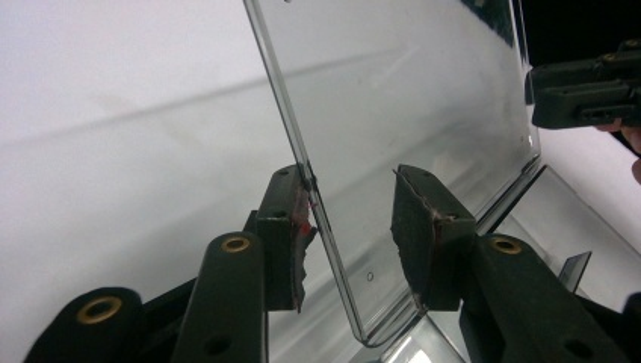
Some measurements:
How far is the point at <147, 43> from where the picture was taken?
It's about 204 mm away.
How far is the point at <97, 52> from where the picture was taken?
It's about 186 mm away.
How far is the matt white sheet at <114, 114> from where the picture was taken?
It's about 169 mm away.
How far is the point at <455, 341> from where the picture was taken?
It's about 165 mm away.
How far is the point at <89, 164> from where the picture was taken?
It's about 150 mm away.
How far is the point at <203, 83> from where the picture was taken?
It's about 201 mm away.
